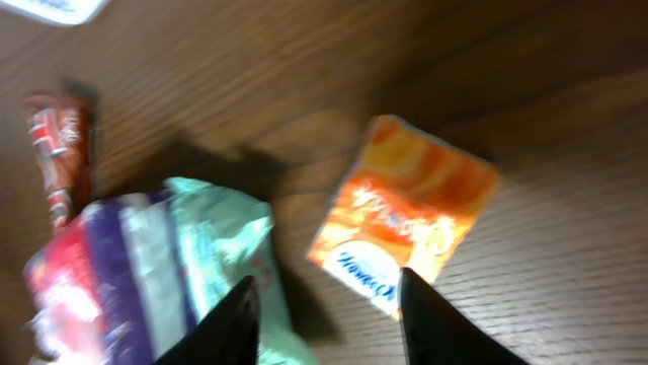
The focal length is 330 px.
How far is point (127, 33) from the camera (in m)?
0.225
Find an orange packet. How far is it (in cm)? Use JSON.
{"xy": [417, 189], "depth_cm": 12.5}
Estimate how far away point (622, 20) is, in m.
0.116
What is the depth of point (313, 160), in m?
0.175
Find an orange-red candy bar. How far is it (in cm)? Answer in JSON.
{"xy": [59, 112], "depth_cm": 22.9}
